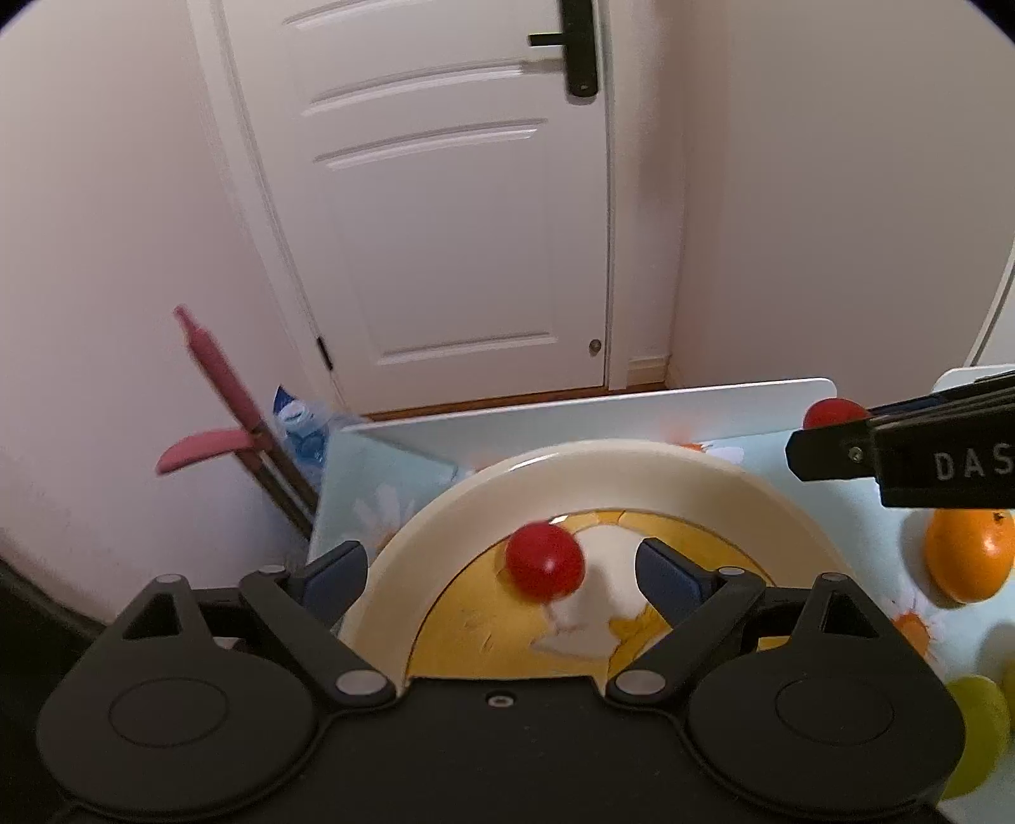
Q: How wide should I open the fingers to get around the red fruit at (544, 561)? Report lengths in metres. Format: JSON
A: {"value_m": 0.030}
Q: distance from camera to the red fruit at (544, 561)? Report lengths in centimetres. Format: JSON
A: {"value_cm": 17.7}
